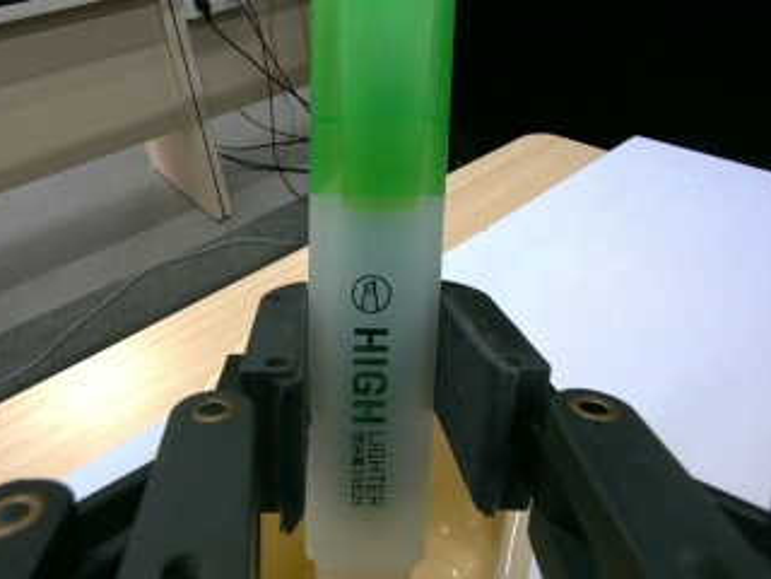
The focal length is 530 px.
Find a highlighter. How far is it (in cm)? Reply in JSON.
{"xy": [381, 39], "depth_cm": 7.7}
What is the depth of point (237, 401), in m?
0.073
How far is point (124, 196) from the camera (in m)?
1.948
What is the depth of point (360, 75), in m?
0.078
